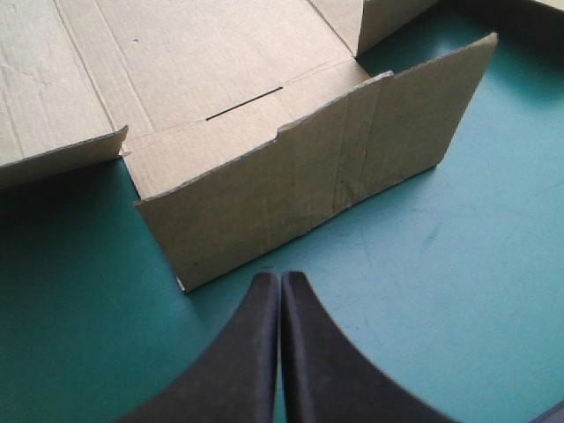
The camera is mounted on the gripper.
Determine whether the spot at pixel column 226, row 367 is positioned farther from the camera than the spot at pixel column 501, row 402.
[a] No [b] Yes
[a] No
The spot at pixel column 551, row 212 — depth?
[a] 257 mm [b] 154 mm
[a] 257 mm
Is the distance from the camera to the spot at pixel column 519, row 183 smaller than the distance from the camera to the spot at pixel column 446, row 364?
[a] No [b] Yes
[a] No
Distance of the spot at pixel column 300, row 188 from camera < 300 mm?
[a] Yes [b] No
[a] Yes
